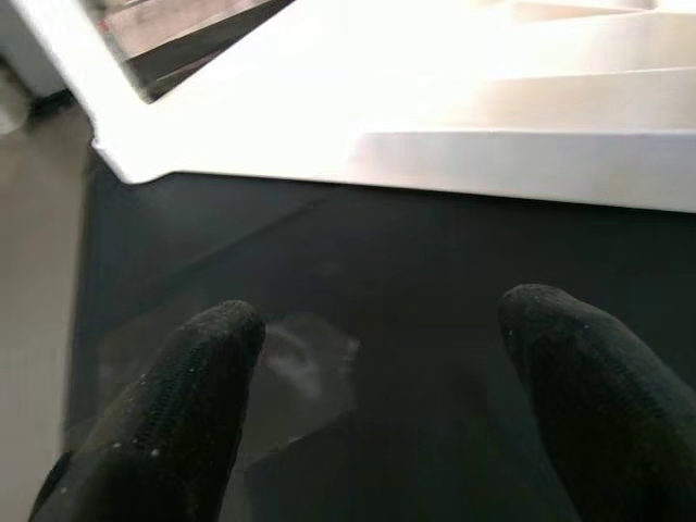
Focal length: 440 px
Measured from the camera, the spot at pixel [642, 384] is 63 mm away.
Between the spot at pixel [241, 194] and the spot at pixel [442, 166], the nearer to the camera turns out to be the spot at pixel [442, 166].
The offset in depth of the spot at pixel [117, 323] relative to the spot at pixel [342, 313] is 34 mm.
The spot at pixel [313, 221] has a depth from the camera of 263 mm.
Looking through the camera, the spot at pixel [288, 273] is about 237 mm away.
The actual distance between the spot at pixel [342, 313] and the spot at pixel [642, 384] is close to 151 mm.
